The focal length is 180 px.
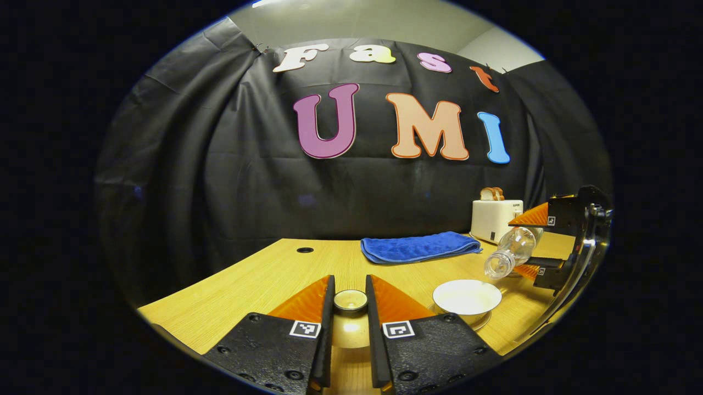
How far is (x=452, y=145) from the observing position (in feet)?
1.883

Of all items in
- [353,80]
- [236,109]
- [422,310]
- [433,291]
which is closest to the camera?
[422,310]

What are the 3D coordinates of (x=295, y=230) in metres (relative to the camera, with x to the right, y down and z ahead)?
(-0.216, 0.135, 0.656)

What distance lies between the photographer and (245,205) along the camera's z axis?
546mm

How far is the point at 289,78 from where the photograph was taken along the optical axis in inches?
23.22

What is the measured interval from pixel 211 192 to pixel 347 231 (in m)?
0.516

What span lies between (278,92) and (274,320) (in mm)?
858

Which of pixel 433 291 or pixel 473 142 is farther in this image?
pixel 473 142

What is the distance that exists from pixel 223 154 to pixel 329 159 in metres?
0.389

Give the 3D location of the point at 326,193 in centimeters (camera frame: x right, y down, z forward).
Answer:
(-9.0, -3.0, 64.8)

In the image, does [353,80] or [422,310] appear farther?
[353,80]

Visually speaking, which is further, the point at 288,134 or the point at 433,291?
the point at 288,134

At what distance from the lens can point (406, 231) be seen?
2.072 ft

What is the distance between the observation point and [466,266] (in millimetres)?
318

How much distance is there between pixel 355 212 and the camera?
647mm

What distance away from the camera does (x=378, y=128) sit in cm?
59.5

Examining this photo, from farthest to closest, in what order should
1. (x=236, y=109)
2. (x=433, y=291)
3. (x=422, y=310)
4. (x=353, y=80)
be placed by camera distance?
(x=353, y=80) > (x=236, y=109) > (x=433, y=291) > (x=422, y=310)

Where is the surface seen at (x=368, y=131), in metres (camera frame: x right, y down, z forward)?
(0.066, -0.290, 0.601)

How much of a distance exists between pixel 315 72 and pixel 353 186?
63.5cm

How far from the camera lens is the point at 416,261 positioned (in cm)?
39.1

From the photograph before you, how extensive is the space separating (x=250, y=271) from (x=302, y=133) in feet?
1.838

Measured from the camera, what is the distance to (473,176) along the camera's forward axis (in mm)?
572

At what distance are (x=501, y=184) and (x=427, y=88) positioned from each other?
0.574 metres
